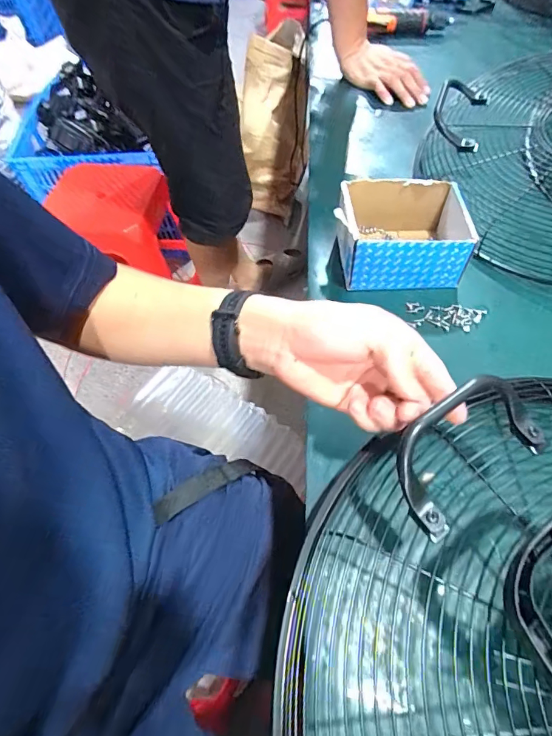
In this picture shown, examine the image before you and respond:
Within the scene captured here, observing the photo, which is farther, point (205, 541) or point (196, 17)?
point (196, 17)

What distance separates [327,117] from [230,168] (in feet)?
0.770

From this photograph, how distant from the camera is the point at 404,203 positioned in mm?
466

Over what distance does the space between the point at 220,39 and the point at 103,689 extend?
2.750 feet

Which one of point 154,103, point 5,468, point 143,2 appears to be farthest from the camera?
point 154,103

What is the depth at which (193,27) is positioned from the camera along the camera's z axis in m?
0.611

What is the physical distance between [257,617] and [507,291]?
1.492ft

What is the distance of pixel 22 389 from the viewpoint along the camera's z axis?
9.51 inches

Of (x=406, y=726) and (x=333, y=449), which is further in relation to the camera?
(x=333, y=449)

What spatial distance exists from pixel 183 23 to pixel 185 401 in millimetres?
571

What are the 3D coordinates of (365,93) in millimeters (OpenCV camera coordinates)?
(158, -477, 678)

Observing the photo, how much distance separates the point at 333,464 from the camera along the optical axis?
0.358 metres

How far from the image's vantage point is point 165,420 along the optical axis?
67.6 centimetres

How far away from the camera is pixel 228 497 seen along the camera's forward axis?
1.613 ft

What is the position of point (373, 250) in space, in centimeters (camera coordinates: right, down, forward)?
(10.1, -12.0, 40.5)

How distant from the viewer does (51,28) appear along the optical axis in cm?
208.9

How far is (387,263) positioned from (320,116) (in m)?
0.387

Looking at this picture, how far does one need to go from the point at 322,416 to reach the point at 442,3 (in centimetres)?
105.4

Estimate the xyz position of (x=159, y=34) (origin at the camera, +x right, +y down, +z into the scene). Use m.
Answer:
(-0.170, -0.496, 0.610)

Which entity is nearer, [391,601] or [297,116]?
[391,601]

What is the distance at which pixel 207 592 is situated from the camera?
447 mm

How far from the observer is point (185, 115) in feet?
2.311

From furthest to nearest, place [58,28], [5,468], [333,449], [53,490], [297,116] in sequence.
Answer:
[58,28] > [297,116] > [333,449] > [53,490] > [5,468]
